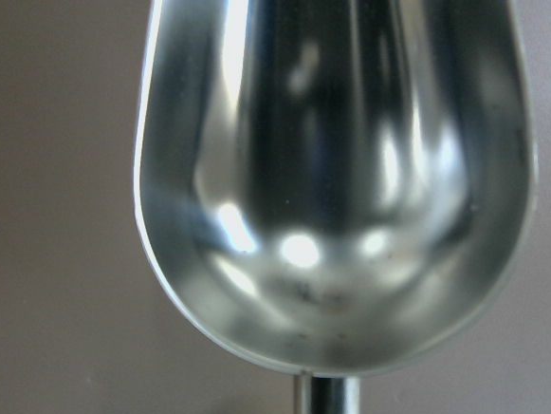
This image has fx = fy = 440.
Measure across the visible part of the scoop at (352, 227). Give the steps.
Physical size ≈ 14.3 cm
Opposite edges: (138, 227), (523, 227)
Apparent size = 523 - 138 = 385 px
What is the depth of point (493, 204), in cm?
16.0
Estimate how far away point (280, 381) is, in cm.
25.6
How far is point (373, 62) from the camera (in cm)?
14.3
